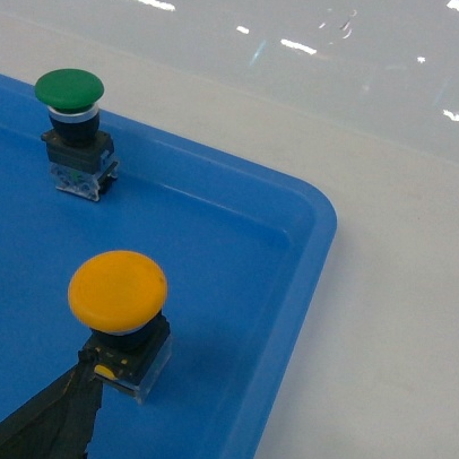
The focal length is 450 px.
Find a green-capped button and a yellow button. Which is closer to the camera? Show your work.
Green-capped button: at (71, 89), depth ~ 25.7 cm
Yellow button: at (117, 289), depth ~ 17.5 cm
Depths: 17.5 < 25.7
Closer: yellow button
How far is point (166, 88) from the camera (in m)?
0.418
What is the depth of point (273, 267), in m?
0.294
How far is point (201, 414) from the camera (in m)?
0.227
